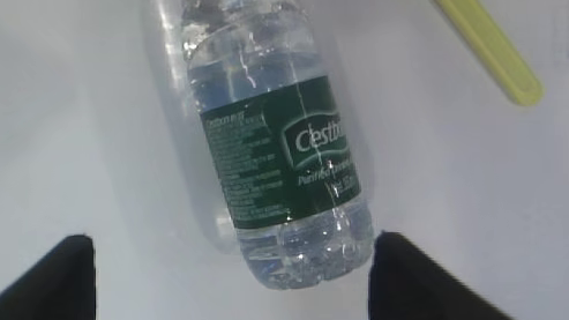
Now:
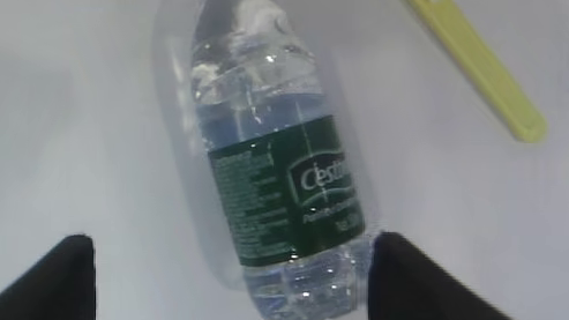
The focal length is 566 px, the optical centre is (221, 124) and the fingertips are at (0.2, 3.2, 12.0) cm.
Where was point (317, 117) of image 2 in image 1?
[312, 77]
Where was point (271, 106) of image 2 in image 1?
[264, 66]
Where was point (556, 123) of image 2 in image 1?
[553, 87]
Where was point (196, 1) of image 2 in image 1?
out of view
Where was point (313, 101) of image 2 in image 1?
[307, 60]
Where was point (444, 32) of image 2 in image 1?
out of view
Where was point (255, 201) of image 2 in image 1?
[249, 163]
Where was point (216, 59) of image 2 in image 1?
[207, 18]
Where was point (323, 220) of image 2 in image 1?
[318, 182]
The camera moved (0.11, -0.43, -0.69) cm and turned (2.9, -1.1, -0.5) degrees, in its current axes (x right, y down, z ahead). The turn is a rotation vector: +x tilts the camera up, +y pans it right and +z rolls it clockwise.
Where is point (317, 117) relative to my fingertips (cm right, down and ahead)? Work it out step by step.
Same point in image 1: (312, 77)
Lens distortion: small
Without the rotation = (312, 77) rotated by (-2.9, 1.1, 0.5) degrees = (323, 106)
Parallax in y = 106 - 117 = -11 px
Pixels from centre = 106 - 124 = -18 px
Depth = (focal length * move down - pixels from centre * move ahead) / parallax = (566 * (-0.43) - (-18) * (-0.69)) / (-11) = (-243.38 - 12.42) / (-11) = -255.8 / (-11) = 23.3 cm
Right of the camera = (x - centre x) * depth / focal length = (317 - 221) * 23.3 / 566 = 4.0 cm
Down from the camera = (y - centre y) * depth / focal length = (117 - 124) * 23.3 / 566 = -0.3 cm
Offset = (right, down, depth) - fingertips = (4.0, -0.3, 23.3) - (0.2, 3.2, 12.0) = (3.8, -3.5, 11.3) cm
Between the fingers? no
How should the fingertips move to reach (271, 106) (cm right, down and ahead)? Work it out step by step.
Same point in image 1: (264, 66)
Lens distortion: small
Without the rotation = (264, 66) rotated by (-2.9, 1.1, 0.5) degrees = (275, 95)
Parallax in y = 95 - 106 = -11 px
Pixels from centre = 95 - 124 = -29 px
Depth = (focal length * move down - pixels from centre * move ahead) / parallax = (566 * (-0.43) - (-29) * (-0.69)) / (-11) = (-243.38 - 20.01) / (-11) = -263.39 / (-11) = 23.9 cm
Right of the camera = (x - centre x) * depth / focal length = (271 - 221) * 23.9 / 566 = 2.1 cm
Down from the camera = (y - centre y) * depth / focal length = (106 - 124) * 23.9 / 566 = -0.8 cm
Offset = (right, down, depth) - fingertips = (2.1, -0.8, 23.9) - (0.2, 3.2, 12.0) = (1.9, -4.0, 11.9) cm
Between the fingers? no
